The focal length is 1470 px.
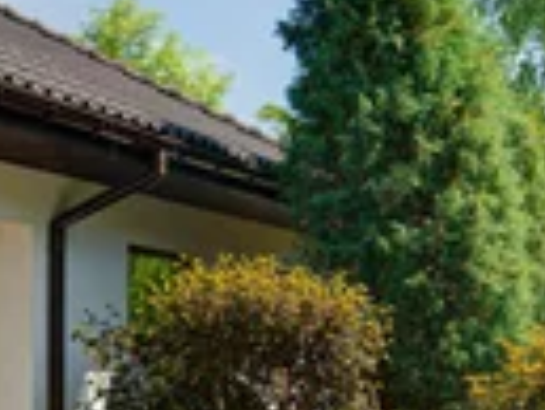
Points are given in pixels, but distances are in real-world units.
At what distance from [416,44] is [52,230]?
115 inches

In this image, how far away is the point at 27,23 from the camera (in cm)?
1398

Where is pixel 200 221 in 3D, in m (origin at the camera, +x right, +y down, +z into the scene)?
(-0.64, 0.15, 12.70)

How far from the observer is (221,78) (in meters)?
45.9

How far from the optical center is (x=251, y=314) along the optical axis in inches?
347

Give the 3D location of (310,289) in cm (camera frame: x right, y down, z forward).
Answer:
(21, 51, 894)

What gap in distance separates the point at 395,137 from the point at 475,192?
26.4 inches

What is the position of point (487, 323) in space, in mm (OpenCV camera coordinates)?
(1435, 806, 10297)

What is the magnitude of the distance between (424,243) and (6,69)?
3161 mm

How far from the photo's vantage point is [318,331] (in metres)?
8.90

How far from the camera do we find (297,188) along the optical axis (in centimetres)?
1083

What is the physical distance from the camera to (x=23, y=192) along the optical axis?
382 inches

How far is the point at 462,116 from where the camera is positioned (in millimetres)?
10654

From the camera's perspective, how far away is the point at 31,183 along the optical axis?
9790mm

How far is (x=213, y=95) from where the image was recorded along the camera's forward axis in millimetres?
45411

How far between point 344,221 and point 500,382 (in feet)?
10.6
